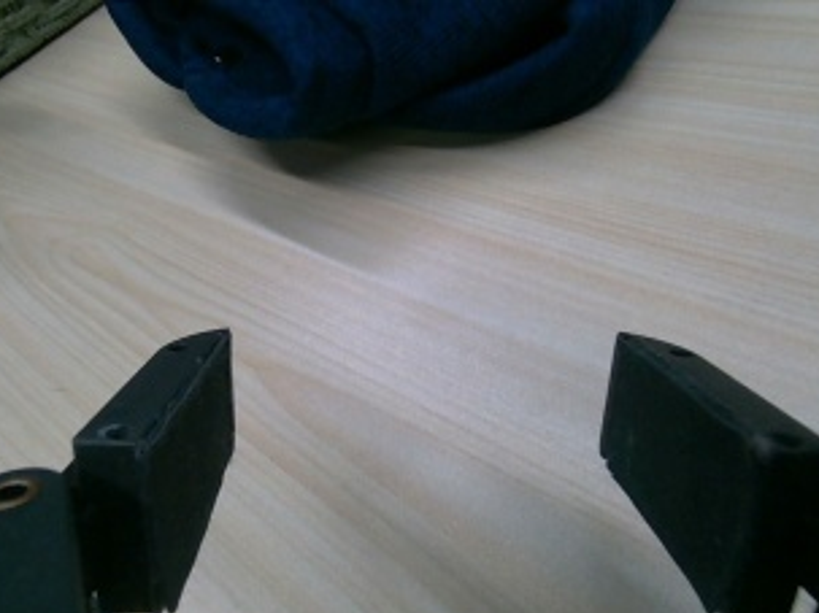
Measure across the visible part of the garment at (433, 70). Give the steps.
Real span: about 17.4 cm
Edge pixels: (152, 70), (628, 70)
Apparent span = 628 - 152 = 476 px
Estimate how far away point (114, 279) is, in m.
0.205
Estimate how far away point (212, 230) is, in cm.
20.6
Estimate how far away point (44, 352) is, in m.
0.193
